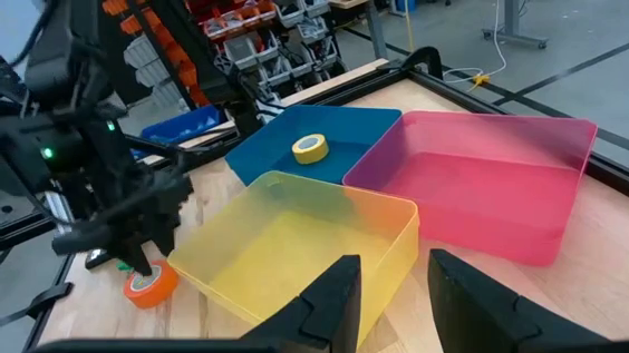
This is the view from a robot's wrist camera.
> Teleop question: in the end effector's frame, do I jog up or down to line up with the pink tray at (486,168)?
Down.
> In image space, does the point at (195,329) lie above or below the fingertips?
Below.
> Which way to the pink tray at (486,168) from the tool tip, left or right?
Right.
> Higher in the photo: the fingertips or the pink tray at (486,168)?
The pink tray at (486,168).
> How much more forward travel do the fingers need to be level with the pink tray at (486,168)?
Roughly 15 in.
